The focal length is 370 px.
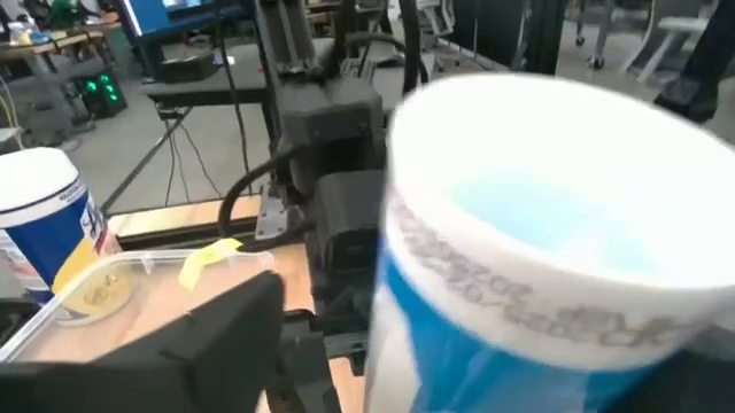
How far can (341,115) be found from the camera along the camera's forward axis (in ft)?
0.647

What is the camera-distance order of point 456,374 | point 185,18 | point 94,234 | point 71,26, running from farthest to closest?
1. point 71,26
2. point 185,18
3. point 94,234
4. point 456,374

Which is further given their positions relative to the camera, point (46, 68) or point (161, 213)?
point (46, 68)

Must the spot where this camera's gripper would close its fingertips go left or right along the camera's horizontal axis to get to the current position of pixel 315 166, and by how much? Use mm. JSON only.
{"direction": "left", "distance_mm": 42}

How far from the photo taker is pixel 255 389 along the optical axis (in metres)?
0.084

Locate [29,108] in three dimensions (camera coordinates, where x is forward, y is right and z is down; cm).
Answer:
(349.5, -323.7, -96.7)

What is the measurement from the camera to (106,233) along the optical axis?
0.471m

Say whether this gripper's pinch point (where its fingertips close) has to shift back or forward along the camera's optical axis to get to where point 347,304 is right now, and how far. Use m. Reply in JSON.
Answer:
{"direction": "forward", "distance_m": 0.064}

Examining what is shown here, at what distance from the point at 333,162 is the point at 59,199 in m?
0.377

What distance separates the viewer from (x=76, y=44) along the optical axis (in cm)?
369.0

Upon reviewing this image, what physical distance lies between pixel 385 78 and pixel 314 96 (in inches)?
35.23

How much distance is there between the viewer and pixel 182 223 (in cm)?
63.8

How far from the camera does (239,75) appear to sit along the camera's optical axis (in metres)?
0.984

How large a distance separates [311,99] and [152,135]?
12.353ft

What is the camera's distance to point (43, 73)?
11.380 ft

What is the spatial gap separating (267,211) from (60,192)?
271mm

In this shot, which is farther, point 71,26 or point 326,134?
point 71,26

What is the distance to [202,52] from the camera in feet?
3.314

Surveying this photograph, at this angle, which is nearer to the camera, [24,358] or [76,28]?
[24,358]

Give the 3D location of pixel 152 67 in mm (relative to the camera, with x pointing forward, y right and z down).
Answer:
(970, -575, -377)

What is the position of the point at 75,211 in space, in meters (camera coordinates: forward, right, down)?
(0.424, -0.340, 0.002)

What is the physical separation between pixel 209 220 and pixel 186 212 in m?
0.061

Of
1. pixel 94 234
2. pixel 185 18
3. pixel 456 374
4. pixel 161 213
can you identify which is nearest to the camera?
pixel 456 374

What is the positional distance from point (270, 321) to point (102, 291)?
34.0 centimetres

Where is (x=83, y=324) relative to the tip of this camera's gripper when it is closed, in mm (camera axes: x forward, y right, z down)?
(217, -265, 82)

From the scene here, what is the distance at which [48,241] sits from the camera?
0.410 meters

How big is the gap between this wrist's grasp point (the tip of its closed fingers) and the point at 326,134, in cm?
11.3
